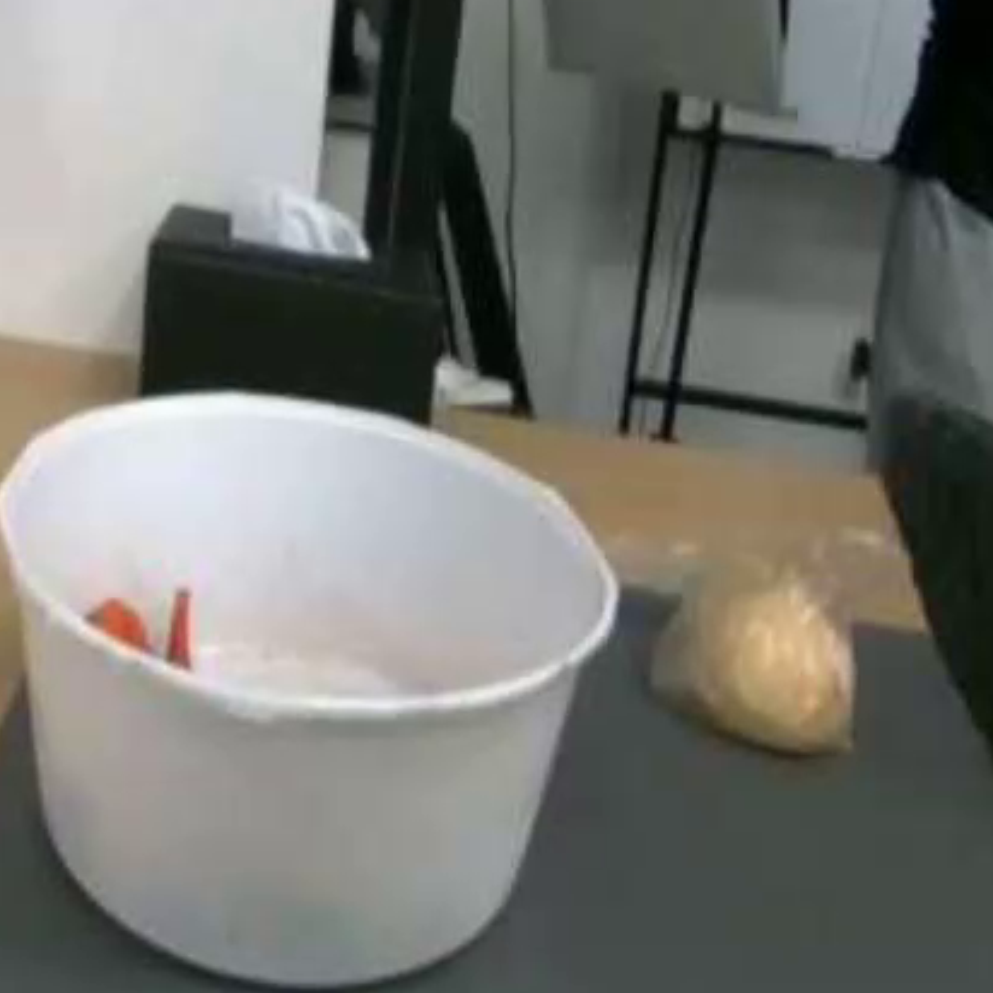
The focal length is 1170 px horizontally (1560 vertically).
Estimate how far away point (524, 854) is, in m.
0.429
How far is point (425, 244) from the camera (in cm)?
104.0
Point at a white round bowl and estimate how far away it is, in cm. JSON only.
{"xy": [300, 813], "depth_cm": 36.1}
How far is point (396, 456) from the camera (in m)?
0.543
